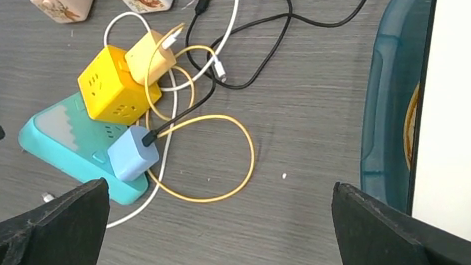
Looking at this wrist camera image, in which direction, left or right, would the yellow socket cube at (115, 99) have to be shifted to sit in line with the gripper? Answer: right
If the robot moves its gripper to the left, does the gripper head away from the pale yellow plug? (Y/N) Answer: N
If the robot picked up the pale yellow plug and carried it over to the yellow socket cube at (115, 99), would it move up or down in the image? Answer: down
